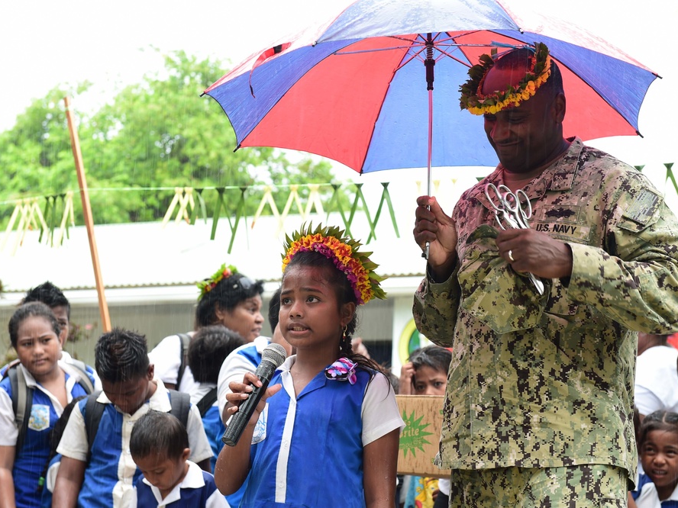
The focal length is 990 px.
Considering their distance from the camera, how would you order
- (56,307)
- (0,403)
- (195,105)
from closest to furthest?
(0,403)
(56,307)
(195,105)

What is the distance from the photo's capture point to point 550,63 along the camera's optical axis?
3342 millimetres

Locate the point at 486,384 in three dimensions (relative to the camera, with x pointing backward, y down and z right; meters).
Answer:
(-3.26, 0.43, 0.48)

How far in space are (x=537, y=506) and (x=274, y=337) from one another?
75.9 inches

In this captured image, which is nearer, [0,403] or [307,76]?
[307,76]

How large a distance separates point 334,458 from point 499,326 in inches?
33.6

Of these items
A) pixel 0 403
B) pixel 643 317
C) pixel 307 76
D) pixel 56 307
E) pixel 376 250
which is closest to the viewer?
pixel 643 317

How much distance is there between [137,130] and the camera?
29.8 metres

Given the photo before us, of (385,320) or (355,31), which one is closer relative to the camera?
(355,31)

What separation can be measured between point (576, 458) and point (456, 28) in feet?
4.53

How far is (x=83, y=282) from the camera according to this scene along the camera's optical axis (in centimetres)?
1557

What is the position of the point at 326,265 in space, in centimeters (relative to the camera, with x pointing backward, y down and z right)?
(-386, 5, -5)

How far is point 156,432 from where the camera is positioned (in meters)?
4.65

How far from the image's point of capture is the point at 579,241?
3194 millimetres

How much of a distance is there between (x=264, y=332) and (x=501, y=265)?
15.1 metres

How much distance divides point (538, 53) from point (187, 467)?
8.82ft

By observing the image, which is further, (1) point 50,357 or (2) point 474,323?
(1) point 50,357

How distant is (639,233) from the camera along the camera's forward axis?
10.1 ft

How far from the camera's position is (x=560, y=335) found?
3195mm

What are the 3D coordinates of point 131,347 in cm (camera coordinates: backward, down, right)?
(-502, 47, -105)

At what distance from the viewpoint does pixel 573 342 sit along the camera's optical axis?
10.5 ft

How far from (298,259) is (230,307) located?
2796 mm

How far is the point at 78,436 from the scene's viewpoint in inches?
197
